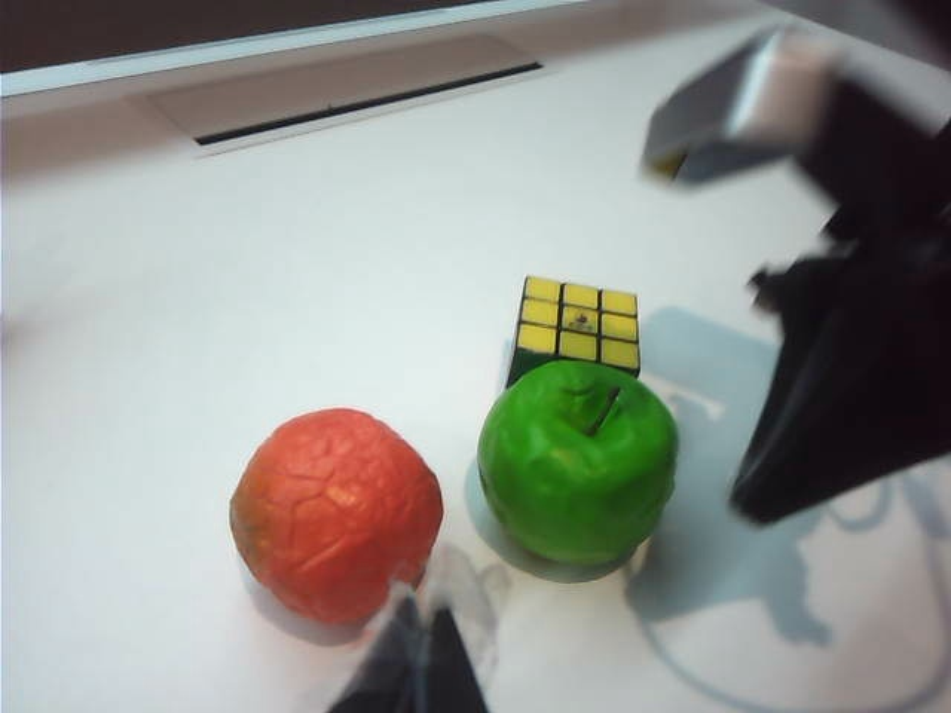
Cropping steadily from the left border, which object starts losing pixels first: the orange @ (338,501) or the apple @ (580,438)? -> the orange
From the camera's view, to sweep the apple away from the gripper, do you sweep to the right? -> yes
